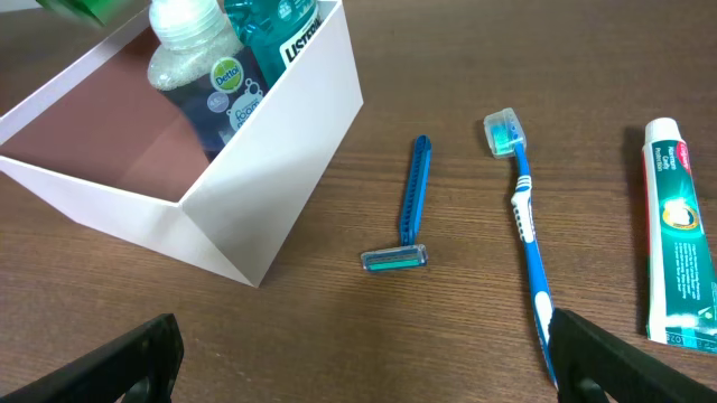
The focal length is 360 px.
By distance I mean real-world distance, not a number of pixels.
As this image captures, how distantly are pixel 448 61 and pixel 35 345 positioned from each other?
39.8cm

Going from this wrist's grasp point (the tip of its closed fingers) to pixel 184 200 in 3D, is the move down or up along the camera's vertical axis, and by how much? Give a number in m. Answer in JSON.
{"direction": "up", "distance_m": 0.034}

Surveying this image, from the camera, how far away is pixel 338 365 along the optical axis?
0.199 m

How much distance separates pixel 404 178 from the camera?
0.884ft

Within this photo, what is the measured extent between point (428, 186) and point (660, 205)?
13.3cm

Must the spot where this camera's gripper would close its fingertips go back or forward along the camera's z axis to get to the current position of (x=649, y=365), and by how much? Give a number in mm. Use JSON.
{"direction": "back", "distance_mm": 29}

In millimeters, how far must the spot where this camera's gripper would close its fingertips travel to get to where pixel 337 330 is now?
123

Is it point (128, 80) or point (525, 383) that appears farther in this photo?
point (128, 80)

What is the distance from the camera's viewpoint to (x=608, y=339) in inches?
2.96

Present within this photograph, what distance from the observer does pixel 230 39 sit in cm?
21.8

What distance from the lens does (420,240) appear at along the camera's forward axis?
0.236m

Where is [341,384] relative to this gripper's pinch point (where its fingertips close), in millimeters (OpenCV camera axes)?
(-7, 63, 98)

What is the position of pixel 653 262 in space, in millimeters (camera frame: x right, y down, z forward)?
(156, 33, 188)

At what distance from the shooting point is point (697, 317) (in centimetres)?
16.6

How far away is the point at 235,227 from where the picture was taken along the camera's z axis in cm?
20.2

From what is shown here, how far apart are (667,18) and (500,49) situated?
0.477 feet

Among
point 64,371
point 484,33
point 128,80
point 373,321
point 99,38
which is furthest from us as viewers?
point 99,38

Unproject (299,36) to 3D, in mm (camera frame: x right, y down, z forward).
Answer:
(-36, -107, 237)

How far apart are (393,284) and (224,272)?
10.8cm

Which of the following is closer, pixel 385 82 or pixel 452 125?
pixel 452 125

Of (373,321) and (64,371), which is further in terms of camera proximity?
(373,321)

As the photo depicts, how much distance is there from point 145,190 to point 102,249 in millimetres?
59

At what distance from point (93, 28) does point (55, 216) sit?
0.427m

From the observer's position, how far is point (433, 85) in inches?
12.99

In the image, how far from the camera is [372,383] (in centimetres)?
19.0

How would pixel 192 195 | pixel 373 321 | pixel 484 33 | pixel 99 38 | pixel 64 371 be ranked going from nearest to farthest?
1. pixel 64 371
2. pixel 192 195
3. pixel 373 321
4. pixel 484 33
5. pixel 99 38

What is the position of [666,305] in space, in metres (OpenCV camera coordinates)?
(0.149, 0.050, 0.173)
